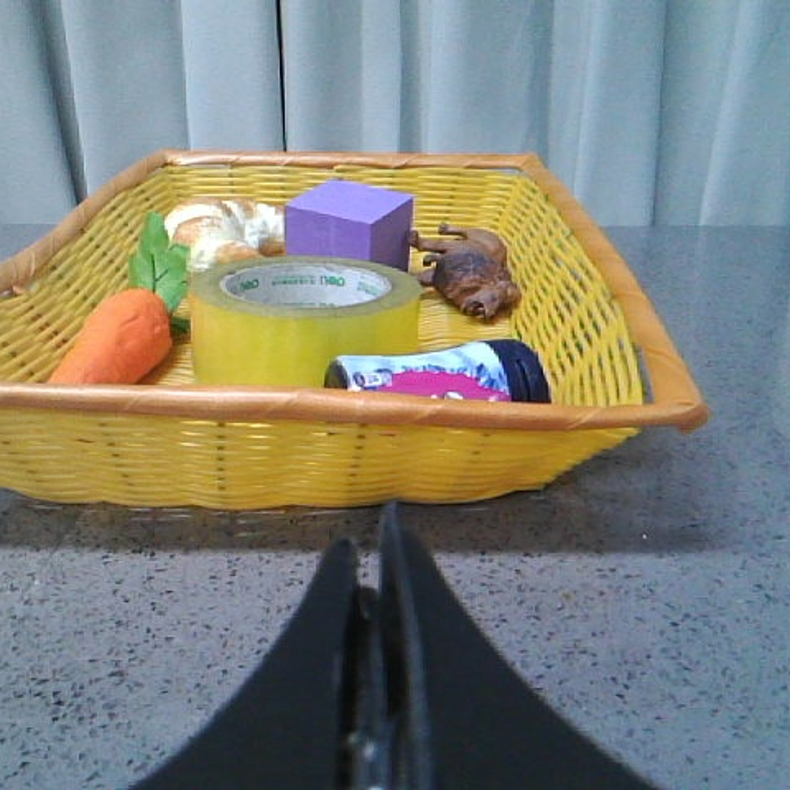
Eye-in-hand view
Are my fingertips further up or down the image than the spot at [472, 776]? up
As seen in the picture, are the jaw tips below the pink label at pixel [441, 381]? yes
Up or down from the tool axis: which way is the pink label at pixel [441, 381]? down
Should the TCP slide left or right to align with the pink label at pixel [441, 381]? right
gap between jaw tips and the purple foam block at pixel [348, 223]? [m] about 0.368 metres
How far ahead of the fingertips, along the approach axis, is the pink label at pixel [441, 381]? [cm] about 17.9 centimetres
